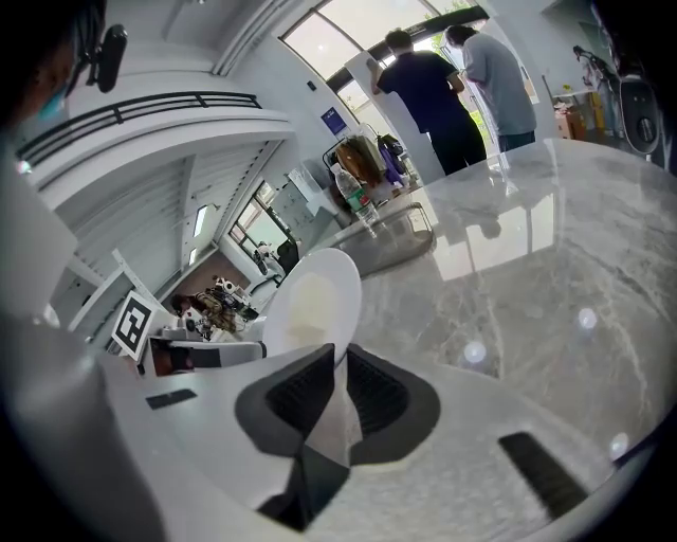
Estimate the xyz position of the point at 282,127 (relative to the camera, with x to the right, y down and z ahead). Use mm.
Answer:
(-1101, -2602, 2375)

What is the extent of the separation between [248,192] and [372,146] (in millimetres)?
3474

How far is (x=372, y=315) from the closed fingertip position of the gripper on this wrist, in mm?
136

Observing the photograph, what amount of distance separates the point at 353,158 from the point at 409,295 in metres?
2.765

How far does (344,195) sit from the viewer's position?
49.4cm

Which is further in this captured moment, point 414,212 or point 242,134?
point 242,134

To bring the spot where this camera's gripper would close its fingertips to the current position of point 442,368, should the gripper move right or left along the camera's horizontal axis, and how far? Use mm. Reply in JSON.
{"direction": "right", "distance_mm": 105}

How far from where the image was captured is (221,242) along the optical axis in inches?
188.54

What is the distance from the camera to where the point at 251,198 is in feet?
13.325

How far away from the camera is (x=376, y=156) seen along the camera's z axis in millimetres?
2235

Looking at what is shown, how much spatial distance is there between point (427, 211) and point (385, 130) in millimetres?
2966

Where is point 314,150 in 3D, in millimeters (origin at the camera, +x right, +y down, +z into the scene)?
(-512, -2218, 2703)

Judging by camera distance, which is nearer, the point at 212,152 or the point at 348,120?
the point at 212,152

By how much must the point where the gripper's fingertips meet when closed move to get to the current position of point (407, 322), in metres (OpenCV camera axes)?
(0.090, 0.019, 0.077)

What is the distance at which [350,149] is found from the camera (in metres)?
2.300

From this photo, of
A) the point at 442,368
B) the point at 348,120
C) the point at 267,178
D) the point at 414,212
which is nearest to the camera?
the point at 442,368

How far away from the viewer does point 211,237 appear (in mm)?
4514

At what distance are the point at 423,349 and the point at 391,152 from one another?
2.863m

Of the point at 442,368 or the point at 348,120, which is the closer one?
the point at 442,368

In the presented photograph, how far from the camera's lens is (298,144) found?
2.704 m

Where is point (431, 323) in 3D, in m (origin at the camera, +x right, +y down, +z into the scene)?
(0.103, 0.067, 0.162)

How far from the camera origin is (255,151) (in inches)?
109.15

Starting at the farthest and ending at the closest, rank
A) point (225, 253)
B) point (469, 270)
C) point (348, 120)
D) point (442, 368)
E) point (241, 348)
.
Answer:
point (225, 253), point (348, 120), point (469, 270), point (241, 348), point (442, 368)

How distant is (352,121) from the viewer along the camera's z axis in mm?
2215

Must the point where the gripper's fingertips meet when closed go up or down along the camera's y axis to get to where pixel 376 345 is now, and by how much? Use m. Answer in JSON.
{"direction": "down", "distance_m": 0.049}

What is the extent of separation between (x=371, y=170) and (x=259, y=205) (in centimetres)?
333.5

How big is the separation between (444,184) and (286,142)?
3.570 m
